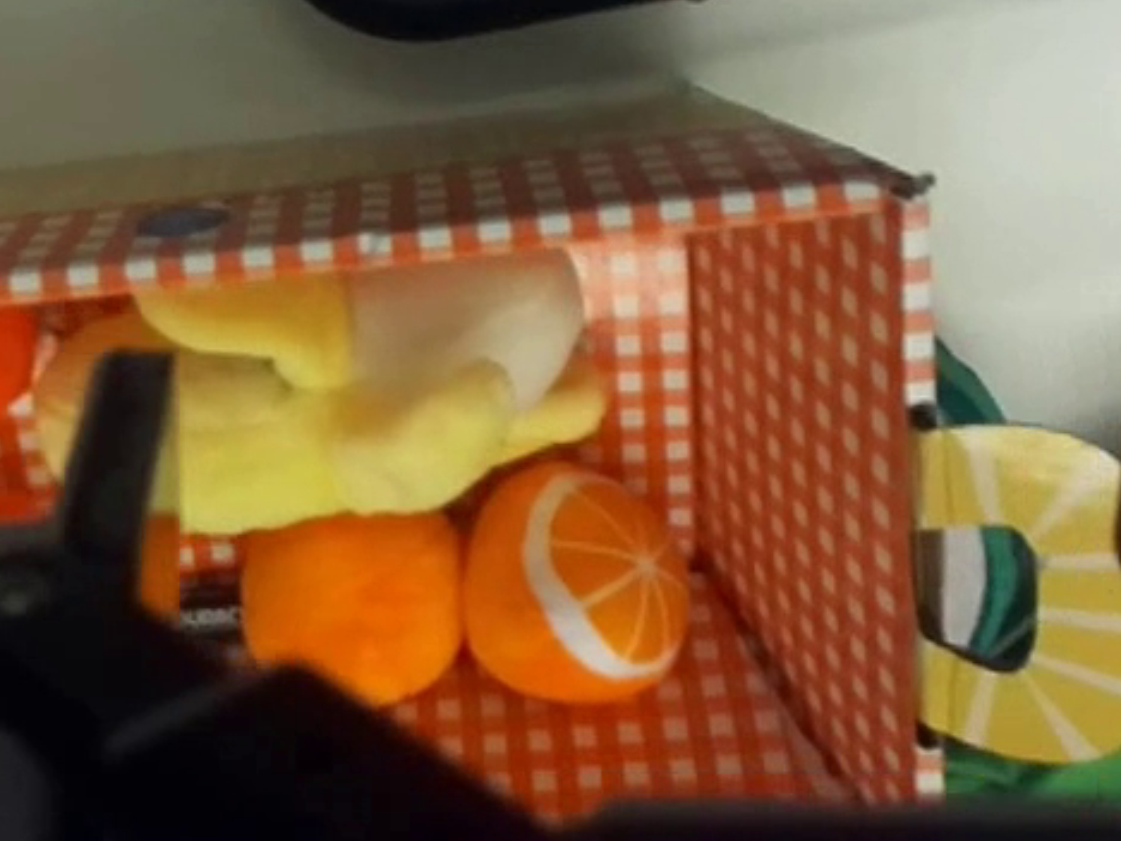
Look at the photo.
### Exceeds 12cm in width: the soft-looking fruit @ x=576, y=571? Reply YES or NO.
NO

